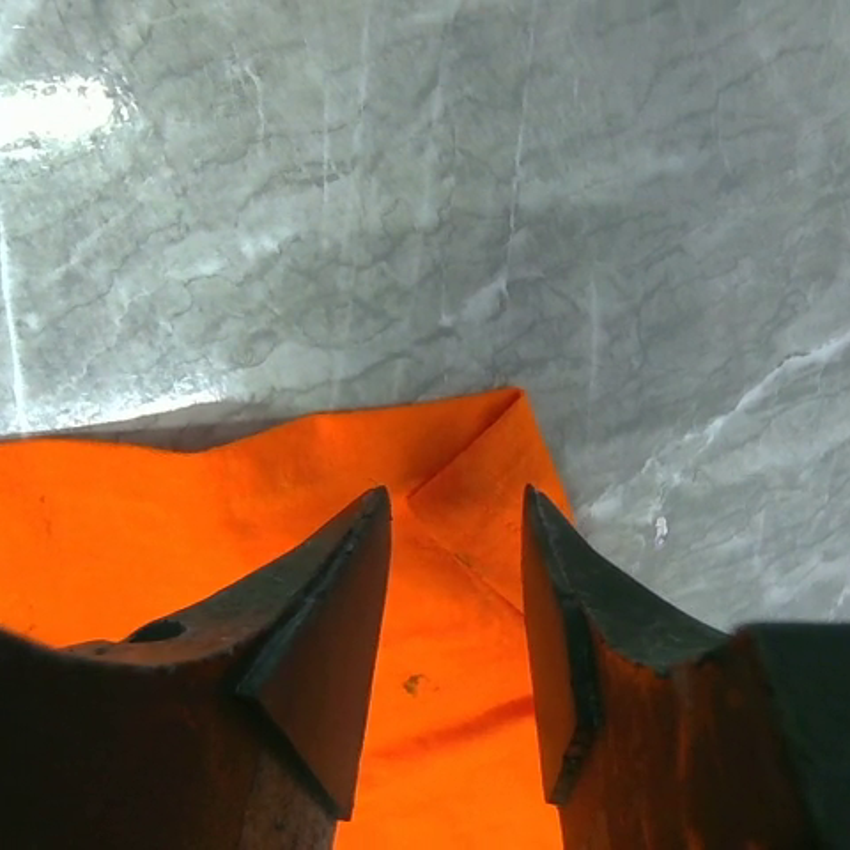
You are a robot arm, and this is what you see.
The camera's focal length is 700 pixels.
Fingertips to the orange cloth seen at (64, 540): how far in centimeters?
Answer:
~8.7 centimetres
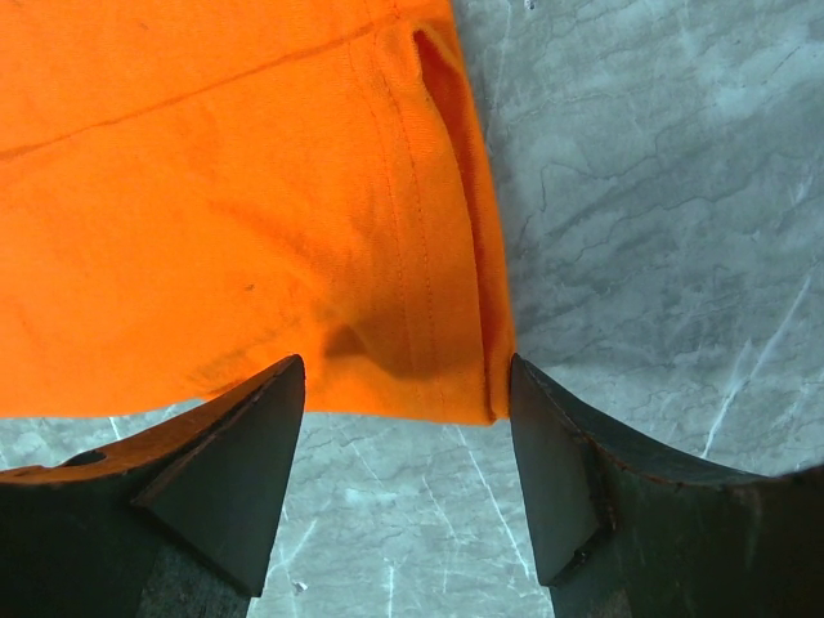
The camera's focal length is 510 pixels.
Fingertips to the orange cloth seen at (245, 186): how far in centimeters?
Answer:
~7.1 centimetres
